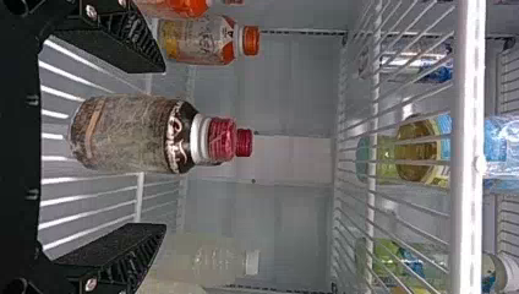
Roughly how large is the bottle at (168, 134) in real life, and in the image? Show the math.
Actual size ≈ 19.2 cm
Edge pixels: (69, 132), (251, 136)
Apparent size = √((251 − 69)² + (136 − 132)²) = 182 px
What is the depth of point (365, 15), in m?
0.36
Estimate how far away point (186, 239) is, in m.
0.36
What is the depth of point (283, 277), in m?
0.49
